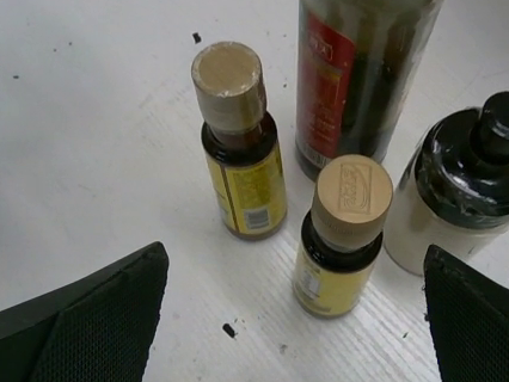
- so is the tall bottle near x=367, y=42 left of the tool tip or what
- No
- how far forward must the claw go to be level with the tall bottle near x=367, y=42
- 0.097 m
